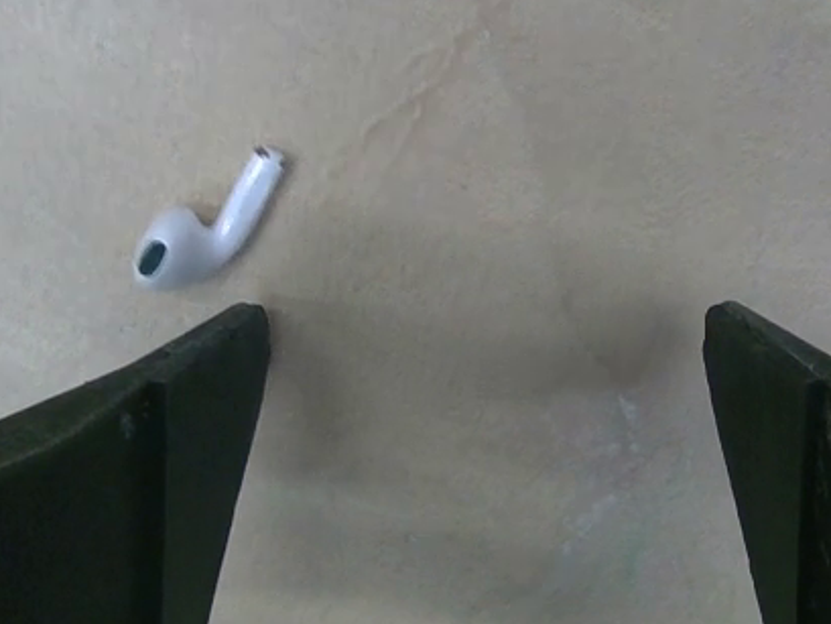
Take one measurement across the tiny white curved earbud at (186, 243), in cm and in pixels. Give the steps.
True size: about 3.3 cm
Opposite edges: (134, 279), (277, 182)
Size in pixels = sqrt((277 - 134)^2 + (279 - 182)^2) = 173 px
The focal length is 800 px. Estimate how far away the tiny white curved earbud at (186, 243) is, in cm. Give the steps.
Distance = focal length * true size / size in pixels = 800 * 3.3 / 173 = 15.3 cm
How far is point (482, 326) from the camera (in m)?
0.16
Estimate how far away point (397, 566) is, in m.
0.17
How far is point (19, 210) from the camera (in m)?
0.14
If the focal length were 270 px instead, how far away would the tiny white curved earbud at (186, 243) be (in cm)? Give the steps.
Distance = focal length * true size / size in pixels = 270 * 3.3 / 173 = 5.2 cm
